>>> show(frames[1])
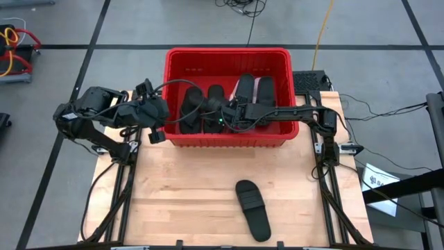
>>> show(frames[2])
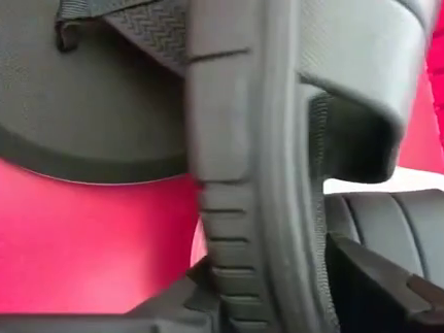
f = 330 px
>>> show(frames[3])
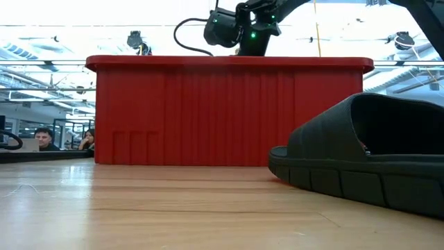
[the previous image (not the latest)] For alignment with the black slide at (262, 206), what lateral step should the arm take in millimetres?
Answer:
left by 9
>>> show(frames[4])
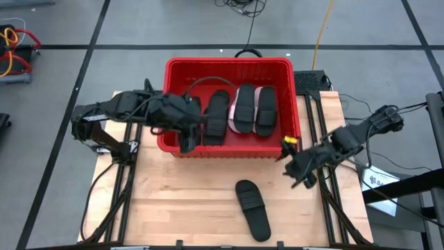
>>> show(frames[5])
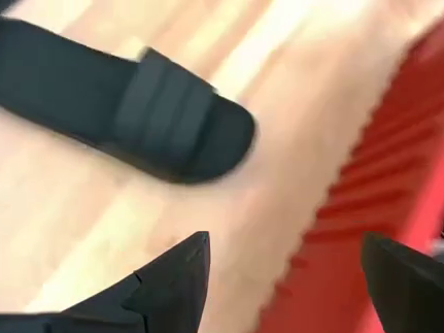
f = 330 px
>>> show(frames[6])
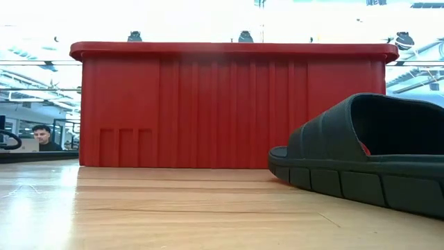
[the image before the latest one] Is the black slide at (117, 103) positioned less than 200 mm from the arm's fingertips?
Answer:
No
